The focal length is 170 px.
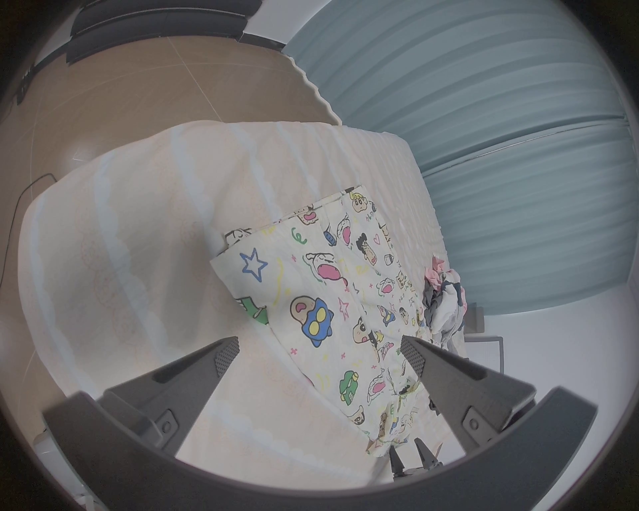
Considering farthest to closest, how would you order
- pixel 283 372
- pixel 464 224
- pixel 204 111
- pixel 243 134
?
pixel 464 224 > pixel 204 111 > pixel 243 134 > pixel 283 372

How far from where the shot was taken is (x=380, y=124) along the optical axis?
1.09 metres

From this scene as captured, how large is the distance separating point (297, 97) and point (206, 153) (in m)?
1.33

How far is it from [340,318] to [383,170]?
459 millimetres

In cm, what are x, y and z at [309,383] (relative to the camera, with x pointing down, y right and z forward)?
(14.4, -1.0, 16.6)

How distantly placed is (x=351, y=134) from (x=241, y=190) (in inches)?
14.19

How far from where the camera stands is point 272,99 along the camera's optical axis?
31.93 inches

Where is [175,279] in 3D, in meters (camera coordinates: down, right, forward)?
(0.018, -0.107, 0.106)

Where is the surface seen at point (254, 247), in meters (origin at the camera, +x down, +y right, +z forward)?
(-0.007, -0.056, 0.145)

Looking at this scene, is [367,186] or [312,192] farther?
[367,186]

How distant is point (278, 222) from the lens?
0.18 metres

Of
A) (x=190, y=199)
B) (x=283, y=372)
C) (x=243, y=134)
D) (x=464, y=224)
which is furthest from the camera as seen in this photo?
(x=464, y=224)

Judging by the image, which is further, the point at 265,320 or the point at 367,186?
the point at 367,186

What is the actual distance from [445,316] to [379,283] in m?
0.41

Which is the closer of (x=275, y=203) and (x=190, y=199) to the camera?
(x=190, y=199)

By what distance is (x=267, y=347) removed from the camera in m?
0.14

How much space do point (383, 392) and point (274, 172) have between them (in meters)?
0.39

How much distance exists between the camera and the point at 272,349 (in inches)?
5.82

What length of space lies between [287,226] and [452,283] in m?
0.71

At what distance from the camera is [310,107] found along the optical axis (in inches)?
41.09

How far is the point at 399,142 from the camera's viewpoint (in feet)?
2.49

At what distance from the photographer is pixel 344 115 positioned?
1.19m

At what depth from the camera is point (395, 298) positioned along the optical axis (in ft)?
1.14
